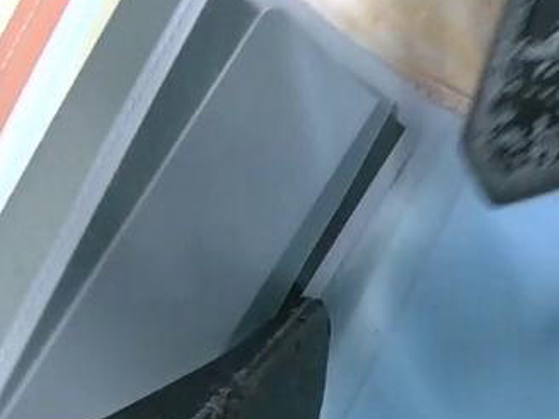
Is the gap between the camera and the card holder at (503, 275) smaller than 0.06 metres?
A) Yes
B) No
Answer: B
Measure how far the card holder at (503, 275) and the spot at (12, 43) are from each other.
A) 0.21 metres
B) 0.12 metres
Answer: B
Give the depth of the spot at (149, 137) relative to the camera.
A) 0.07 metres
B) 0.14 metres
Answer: B
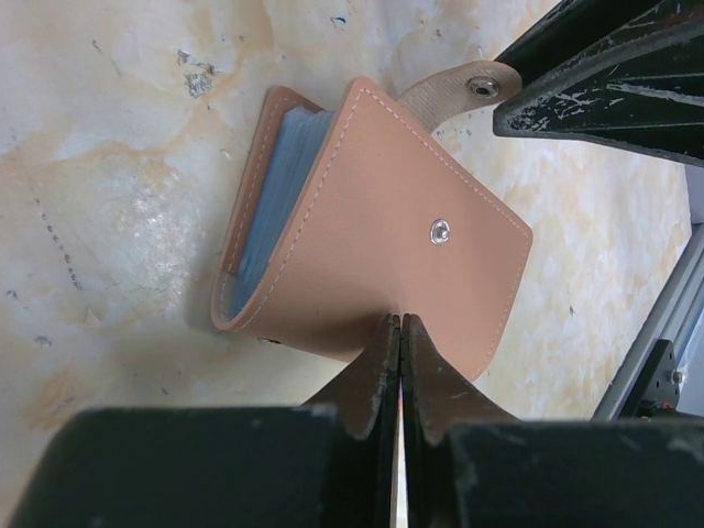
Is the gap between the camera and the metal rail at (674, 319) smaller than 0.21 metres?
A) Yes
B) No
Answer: B
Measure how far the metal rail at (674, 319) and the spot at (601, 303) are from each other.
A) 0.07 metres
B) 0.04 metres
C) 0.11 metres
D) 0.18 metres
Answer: D
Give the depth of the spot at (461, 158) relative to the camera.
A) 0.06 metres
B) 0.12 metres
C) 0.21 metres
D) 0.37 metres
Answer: C
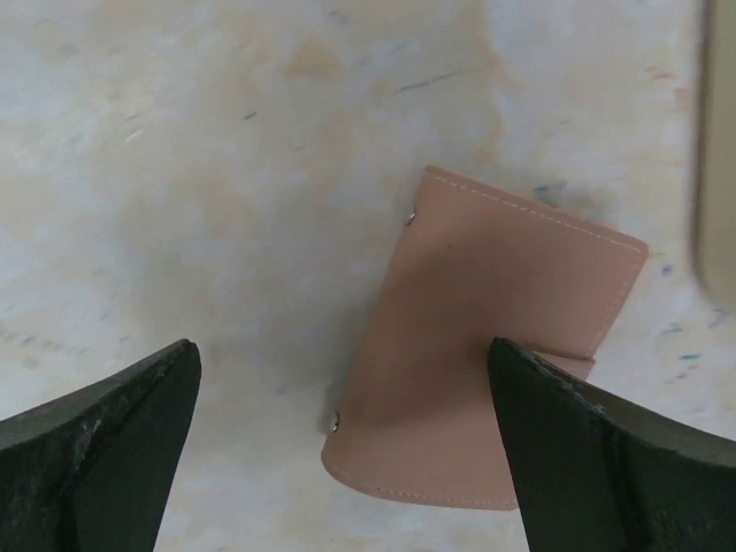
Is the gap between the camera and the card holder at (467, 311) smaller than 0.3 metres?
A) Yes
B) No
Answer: A
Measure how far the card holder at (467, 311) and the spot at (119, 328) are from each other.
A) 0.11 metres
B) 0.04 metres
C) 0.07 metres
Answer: A
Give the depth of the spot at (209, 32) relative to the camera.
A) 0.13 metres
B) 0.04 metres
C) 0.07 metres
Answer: A
